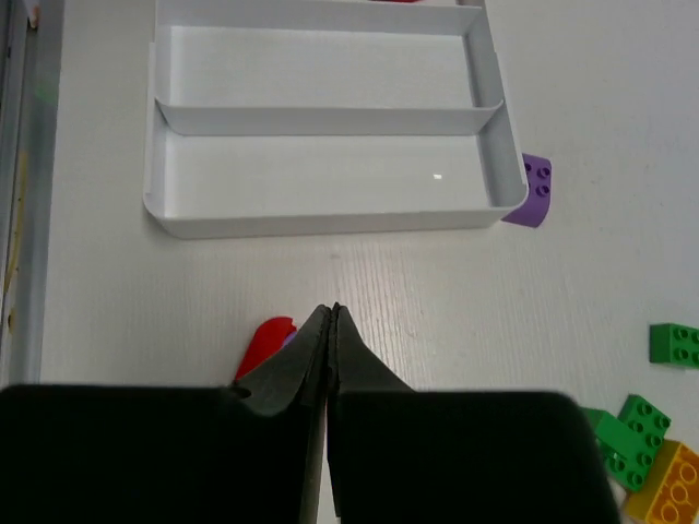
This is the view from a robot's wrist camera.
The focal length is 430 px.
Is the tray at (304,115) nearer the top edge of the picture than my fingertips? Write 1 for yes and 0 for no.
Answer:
1
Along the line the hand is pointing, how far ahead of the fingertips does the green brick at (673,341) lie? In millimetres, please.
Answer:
84 mm
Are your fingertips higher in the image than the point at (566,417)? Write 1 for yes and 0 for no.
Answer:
1
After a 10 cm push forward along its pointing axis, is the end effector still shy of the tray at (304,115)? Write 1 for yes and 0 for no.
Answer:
1
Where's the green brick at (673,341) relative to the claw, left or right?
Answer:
right
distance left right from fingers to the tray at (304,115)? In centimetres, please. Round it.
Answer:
3 cm left
